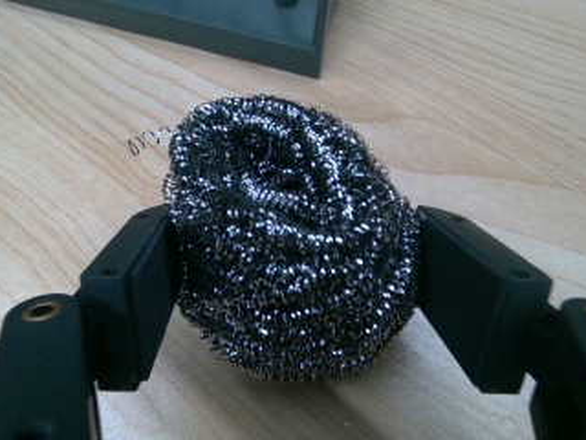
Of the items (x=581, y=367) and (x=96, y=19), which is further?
(x=96, y=19)

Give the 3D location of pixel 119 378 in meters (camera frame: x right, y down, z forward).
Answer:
(-0.030, 0.027, 0.066)

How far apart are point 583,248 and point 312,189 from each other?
10.3cm

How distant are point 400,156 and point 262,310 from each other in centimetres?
9.1

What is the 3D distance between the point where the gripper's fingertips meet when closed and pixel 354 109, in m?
0.07

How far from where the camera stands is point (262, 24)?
0.15 meters

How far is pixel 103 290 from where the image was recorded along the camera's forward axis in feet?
0.20

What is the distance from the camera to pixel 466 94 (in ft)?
0.52

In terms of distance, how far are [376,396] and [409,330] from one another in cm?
2.1

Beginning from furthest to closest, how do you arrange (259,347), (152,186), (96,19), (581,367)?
(96,19), (152,186), (259,347), (581,367)

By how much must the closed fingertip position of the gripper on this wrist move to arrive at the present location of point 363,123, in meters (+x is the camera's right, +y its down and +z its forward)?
(0.026, -0.042, 0.038)

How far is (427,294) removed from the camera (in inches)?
3.49

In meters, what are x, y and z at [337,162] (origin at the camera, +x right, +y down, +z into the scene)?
(0.008, -0.011, 0.077)

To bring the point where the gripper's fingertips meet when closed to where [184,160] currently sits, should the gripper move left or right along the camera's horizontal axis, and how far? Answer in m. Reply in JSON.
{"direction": "left", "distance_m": 0.023}

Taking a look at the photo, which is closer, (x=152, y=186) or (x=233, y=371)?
(x=233, y=371)

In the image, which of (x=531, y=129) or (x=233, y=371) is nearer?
(x=233, y=371)

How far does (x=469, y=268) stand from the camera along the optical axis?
0.08 meters

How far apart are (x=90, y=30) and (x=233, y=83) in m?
0.07

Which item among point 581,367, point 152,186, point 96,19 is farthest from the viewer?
point 96,19

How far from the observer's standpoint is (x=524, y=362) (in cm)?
7.0

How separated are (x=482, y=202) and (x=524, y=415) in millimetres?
64

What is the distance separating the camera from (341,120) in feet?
0.50

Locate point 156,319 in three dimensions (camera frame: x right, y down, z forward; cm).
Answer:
(-2.6, 1.9, 7.3)

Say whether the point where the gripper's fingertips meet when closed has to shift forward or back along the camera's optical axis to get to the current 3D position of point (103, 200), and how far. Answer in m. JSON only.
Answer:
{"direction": "forward", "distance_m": 0.022}

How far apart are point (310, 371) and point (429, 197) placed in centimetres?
8.1

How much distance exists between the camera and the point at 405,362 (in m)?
0.11

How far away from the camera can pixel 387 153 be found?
145 millimetres
